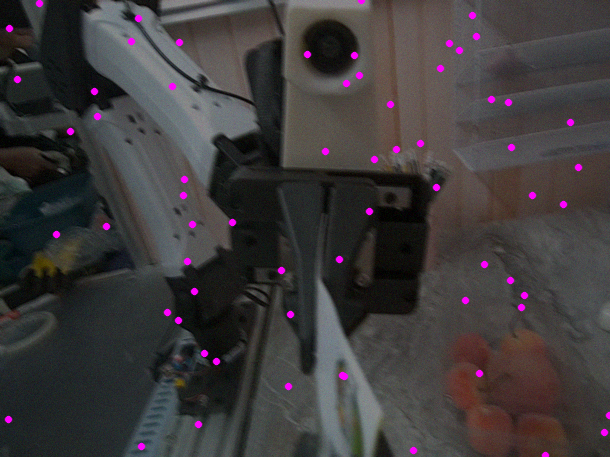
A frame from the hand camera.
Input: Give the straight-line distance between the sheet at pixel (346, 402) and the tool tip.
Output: 3.2 cm
